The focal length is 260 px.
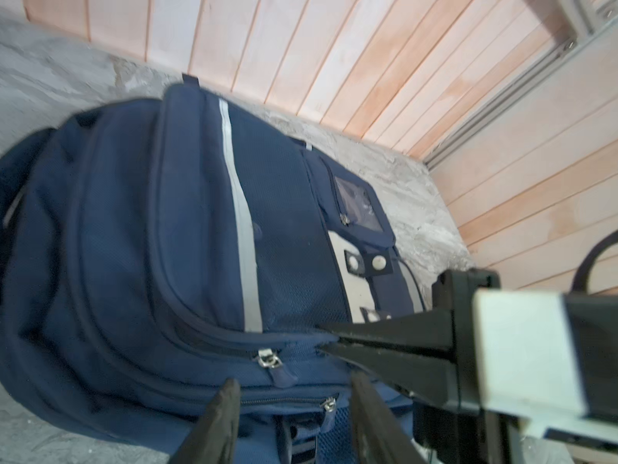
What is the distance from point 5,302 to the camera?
0.126 metres

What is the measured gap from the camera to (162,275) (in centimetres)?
12.2

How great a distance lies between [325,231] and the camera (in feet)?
0.839

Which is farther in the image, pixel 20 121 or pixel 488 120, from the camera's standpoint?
pixel 488 120

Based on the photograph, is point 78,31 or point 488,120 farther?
point 488,120

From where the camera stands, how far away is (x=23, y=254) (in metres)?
0.137

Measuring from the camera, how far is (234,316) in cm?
13.8

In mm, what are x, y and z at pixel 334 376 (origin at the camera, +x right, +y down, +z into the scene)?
(18, 96, 184)

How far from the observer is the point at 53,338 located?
0.417ft

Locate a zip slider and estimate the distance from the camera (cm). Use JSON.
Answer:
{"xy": [268, 358], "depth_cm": 14.2}

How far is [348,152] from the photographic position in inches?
23.08

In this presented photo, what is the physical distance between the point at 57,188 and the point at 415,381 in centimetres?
24.5

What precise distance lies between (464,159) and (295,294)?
0.786 metres

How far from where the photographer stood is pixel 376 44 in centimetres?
50.6

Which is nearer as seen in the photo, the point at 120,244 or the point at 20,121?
the point at 120,244

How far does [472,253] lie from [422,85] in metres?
0.441

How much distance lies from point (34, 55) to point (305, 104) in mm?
422

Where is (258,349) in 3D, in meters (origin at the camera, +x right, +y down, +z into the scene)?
(-0.027, 0.058, 0.134)
